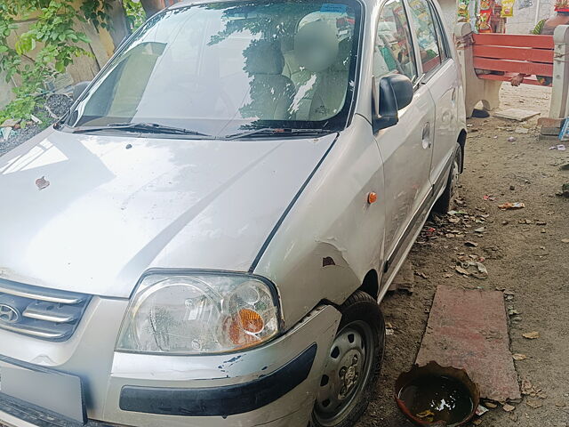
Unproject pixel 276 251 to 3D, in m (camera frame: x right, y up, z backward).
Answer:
(-0.02, -0.12, -1.55)

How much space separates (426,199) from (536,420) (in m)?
1.40

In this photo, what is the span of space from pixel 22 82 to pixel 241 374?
5.71 meters

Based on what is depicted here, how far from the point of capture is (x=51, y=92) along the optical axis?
584 centimetres

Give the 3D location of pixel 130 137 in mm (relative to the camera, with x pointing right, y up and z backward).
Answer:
(-703, 346, -2299)

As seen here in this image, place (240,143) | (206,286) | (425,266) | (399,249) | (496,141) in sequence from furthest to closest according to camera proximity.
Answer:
(496,141) > (425,266) > (399,249) > (240,143) > (206,286)

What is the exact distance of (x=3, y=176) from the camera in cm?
217

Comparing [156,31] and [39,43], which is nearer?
[156,31]

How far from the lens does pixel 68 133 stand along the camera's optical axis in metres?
2.47

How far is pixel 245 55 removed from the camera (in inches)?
98.5

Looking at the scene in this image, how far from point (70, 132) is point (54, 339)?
1.28 metres

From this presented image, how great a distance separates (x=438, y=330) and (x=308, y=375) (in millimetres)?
1446

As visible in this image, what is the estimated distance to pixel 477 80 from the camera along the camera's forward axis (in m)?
6.80

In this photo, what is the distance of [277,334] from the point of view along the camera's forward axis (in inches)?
59.9

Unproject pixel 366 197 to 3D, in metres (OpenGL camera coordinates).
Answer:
(0.33, 0.06, -2.05)

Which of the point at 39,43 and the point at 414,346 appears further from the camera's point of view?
the point at 39,43

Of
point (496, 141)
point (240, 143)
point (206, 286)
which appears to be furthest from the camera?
point (496, 141)

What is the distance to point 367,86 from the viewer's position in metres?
2.27

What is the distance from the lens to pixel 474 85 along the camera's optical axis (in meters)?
6.83

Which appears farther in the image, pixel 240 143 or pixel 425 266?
pixel 425 266

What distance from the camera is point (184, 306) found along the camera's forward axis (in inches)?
58.8

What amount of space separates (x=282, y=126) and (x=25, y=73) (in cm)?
462

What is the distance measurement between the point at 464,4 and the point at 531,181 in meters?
4.33
